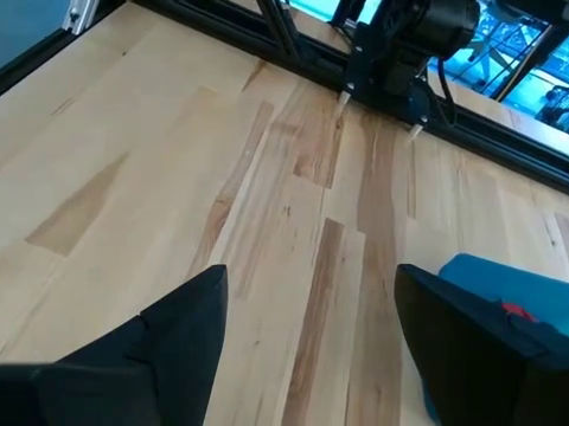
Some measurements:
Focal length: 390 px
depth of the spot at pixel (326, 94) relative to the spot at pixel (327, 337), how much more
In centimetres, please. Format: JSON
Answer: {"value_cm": 20.3}
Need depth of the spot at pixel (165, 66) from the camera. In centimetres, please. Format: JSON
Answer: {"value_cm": 43.2}
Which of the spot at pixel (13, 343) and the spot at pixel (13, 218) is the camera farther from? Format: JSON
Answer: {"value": "spot at pixel (13, 218)"}
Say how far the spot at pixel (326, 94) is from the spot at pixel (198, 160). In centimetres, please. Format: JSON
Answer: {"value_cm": 22.2}
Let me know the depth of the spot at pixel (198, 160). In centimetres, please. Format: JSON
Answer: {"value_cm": 36.6}
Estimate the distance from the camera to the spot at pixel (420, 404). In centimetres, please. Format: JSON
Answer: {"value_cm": 29.4}
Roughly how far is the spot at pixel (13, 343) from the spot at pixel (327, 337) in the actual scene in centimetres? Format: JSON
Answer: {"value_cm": 21.2}
